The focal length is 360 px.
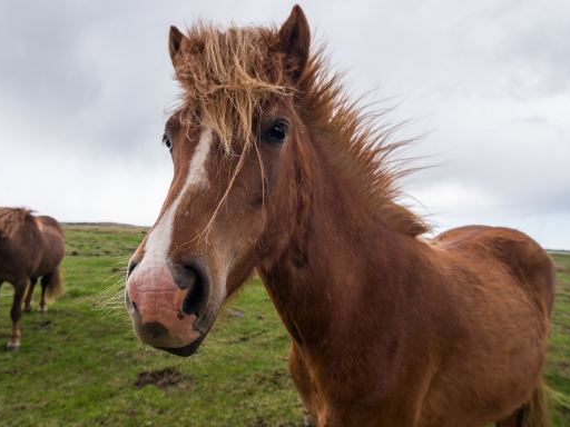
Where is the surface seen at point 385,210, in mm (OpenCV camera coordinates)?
(631, -19, 2317)

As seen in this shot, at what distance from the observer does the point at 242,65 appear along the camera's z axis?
1740 mm

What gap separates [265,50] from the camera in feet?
6.18

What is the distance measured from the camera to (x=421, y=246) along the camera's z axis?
2499 millimetres

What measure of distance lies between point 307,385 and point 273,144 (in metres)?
1.64

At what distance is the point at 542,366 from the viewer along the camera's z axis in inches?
133

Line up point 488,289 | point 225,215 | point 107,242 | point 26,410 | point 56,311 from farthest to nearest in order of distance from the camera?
point 107,242 → point 56,311 → point 26,410 → point 488,289 → point 225,215

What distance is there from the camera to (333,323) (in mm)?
1935

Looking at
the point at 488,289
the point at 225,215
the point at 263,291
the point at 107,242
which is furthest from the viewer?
the point at 107,242

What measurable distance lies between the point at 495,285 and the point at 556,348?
20.8 feet

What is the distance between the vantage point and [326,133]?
2152mm

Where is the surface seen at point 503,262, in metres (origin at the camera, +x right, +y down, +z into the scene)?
(2.11, 0.48, 3.61)

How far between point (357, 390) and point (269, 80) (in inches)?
66.2

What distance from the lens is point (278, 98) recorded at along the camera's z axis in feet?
5.86

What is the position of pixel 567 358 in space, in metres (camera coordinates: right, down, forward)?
(5.30, 2.73, 7.10)

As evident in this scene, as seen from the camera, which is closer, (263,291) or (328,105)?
(328,105)

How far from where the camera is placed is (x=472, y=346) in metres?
2.43

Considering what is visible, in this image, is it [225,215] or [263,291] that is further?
[263,291]

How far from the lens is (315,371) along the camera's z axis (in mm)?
2089

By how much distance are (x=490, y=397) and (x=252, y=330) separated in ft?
19.1

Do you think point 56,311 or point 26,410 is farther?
point 56,311

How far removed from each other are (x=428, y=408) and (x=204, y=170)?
1.98 m

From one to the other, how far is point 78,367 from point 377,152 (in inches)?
249
